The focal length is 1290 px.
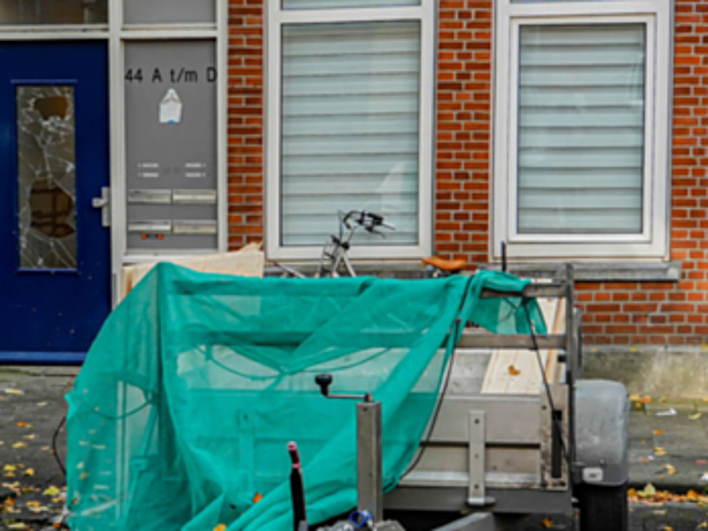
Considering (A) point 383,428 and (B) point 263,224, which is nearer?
(A) point 383,428

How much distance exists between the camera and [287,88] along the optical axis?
1044cm

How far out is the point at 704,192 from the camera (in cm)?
1002

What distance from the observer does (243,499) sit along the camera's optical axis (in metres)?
4.88

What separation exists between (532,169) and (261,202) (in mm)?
2159

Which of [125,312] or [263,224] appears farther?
[263,224]

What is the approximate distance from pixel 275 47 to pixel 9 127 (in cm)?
229

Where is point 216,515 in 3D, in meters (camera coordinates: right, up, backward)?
(-0.52, -0.95, -4.85)

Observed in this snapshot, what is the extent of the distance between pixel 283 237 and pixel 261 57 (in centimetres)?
145

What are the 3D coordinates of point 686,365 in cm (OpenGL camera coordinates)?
(252, -76, -1000)

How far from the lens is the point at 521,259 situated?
402 inches

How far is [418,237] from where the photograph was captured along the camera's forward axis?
34.0 feet

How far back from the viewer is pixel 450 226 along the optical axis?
403 inches

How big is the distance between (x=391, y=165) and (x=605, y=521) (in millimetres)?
5100

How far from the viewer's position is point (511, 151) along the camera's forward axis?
1027 cm

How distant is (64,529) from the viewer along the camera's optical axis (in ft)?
20.3

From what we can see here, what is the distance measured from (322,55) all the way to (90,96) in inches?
75.4

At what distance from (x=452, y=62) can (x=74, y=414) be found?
18.7ft

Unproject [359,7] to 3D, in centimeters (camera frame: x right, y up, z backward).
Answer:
(4, 205, -1034)

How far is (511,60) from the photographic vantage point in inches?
404

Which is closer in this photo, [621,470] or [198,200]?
[621,470]
